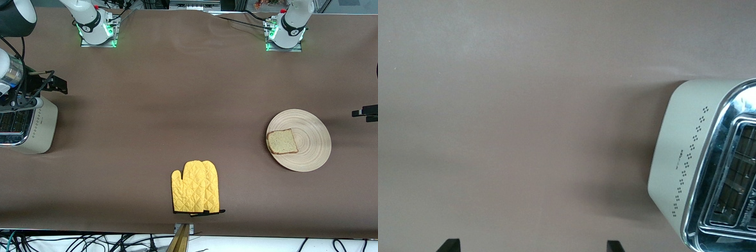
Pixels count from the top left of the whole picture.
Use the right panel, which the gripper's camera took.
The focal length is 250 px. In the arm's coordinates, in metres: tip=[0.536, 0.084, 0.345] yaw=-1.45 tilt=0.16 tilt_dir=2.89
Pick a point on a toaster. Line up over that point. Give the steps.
Toaster: at (685, 167)
Going straight down, the gripper lands at: (554, 139)
Offset right in the image: about 0.194 m
Offset up in the image: about -0.012 m
Image right, in the arm's axes = (cos(yaw), sin(yaw)) = (cos(-1.45), sin(-1.45)) = (0.121, -0.993)
Image up, in the arm's axes = (-sin(yaw), cos(yaw)) = (0.993, 0.121)
Move = offset right * image right + offset up * image up = 0.194 * (0.121, -0.993) + (-0.012) * (0.993, 0.121) = (0.012, -0.194) m
Goal = tip + move = (0.536, 0.084) + (0.012, -0.194) = (0.548, -0.110) m
Length of the move = sqrt(0.012^2 + (-0.194)^2) = 0.194 m
Lined up before moving (within 0.02 m)? 0.194 >= 0.02, so no
